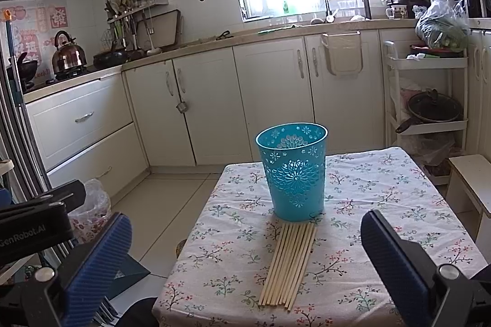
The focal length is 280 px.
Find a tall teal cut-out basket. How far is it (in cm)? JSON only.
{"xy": [292, 151], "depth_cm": 44.7}
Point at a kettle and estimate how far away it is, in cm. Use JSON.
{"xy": [69, 57], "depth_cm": 142.7}
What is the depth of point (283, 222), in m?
0.51
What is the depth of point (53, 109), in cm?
110.8
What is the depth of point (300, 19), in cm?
174.8
